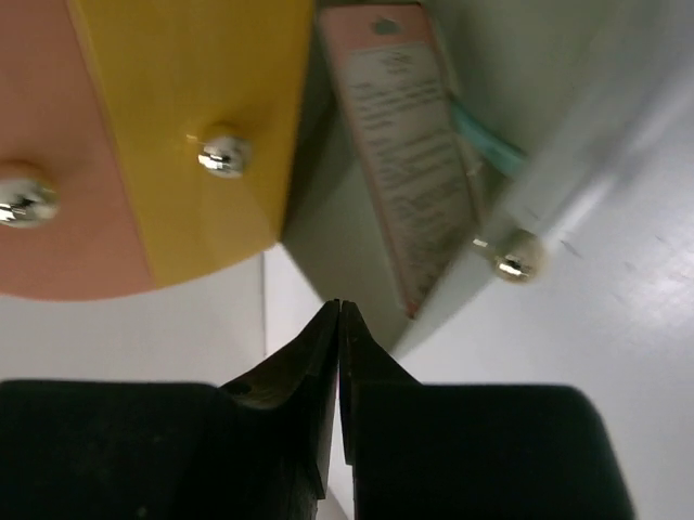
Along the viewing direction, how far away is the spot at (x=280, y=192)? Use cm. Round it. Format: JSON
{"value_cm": 24}
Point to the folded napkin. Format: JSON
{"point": null}
